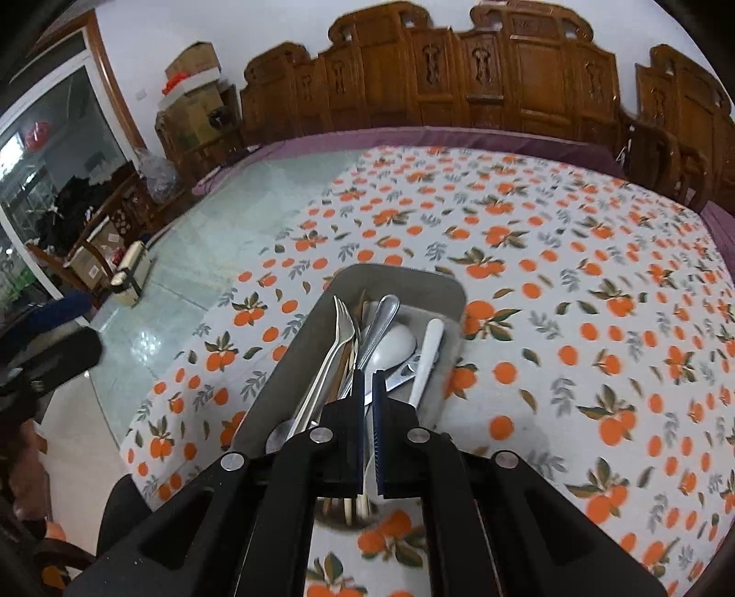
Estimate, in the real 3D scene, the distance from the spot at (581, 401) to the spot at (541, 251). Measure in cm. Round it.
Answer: 19 cm.
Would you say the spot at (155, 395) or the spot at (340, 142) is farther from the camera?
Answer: The spot at (340, 142).
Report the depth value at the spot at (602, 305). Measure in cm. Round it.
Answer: 23 cm.
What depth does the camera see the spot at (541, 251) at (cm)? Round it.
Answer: 29 cm.
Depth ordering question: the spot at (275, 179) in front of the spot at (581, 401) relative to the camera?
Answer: No.
